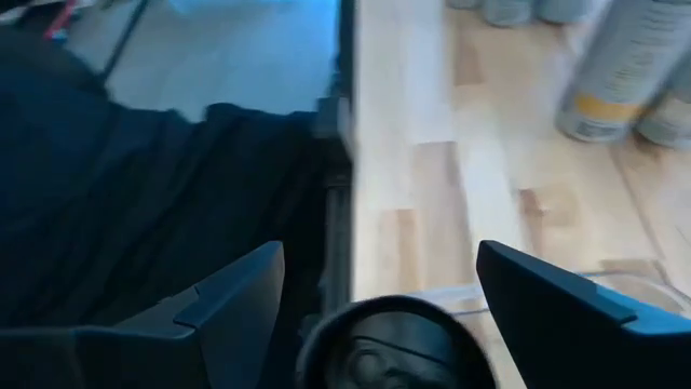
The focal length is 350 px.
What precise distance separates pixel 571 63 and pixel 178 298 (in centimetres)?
41.2

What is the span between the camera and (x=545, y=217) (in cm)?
27.8

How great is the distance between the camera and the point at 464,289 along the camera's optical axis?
0.260 meters

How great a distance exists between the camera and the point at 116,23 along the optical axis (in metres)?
2.274

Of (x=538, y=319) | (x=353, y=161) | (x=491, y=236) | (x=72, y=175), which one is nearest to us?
(x=538, y=319)

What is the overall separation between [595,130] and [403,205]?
6.68 inches

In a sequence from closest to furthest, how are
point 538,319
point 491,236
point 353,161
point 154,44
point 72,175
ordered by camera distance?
1. point 538,319
2. point 491,236
3. point 353,161
4. point 72,175
5. point 154,44

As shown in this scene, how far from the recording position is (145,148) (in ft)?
1.472

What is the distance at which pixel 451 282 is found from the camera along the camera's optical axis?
10.40 inches

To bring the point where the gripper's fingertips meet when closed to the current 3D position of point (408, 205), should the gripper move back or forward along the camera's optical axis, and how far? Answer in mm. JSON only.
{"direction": "forward", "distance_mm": 194}

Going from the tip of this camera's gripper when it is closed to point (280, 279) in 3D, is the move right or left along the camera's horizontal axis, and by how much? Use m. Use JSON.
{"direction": "left", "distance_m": 0.032}

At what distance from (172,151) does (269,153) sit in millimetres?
128

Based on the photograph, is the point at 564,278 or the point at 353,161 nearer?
the point at 564,278

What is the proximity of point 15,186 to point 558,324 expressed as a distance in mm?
461

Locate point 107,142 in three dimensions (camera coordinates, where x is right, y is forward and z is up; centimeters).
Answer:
(-29.5, 41.7, 6.3)

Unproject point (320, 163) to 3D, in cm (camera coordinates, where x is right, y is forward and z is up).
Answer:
(-2.9, 31.6, 2.8)

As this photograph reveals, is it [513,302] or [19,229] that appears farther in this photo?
[19,229]

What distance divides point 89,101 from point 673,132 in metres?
0.606

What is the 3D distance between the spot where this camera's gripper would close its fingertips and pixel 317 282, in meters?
0.194

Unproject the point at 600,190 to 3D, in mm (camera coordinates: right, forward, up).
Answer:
(201, 281, 3)

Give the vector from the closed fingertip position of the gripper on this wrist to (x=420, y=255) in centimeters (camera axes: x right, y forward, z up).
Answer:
(4.3, 17.0, -3.0)

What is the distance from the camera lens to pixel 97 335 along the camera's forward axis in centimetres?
3.9

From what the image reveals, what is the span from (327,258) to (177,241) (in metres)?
0.218

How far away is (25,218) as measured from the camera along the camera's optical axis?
0.341 m

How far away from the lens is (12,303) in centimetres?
33.6

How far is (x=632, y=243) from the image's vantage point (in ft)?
0.842
